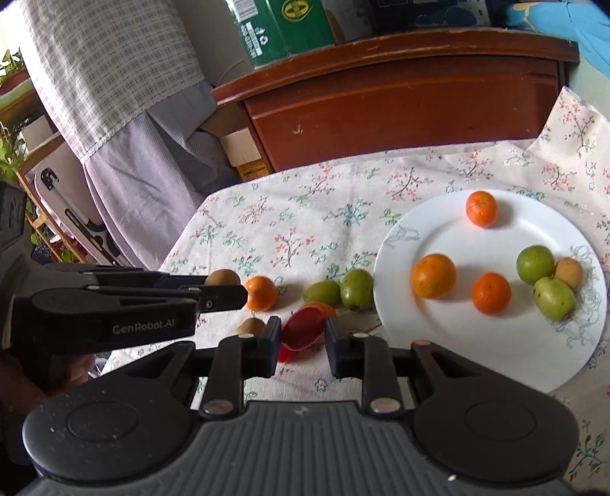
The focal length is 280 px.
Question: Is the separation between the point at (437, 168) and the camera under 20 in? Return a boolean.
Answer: True

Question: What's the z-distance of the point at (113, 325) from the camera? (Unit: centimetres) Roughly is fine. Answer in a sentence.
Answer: Relative to the camera, the point at (113, 325) sits at a depth of 10 cm.

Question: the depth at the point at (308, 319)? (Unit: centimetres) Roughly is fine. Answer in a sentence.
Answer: In this image, the depth of the point at (308, 319) is roughly 14 cm.

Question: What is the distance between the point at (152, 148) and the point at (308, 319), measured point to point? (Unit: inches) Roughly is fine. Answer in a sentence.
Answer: distance from the point at (152, 148) to the point at (308, 319) is roughly 20 in

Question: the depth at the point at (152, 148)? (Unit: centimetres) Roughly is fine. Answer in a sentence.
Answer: The point at (152, 148) has a depth from the camera of 48 cm.

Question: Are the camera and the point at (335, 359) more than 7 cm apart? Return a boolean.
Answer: True

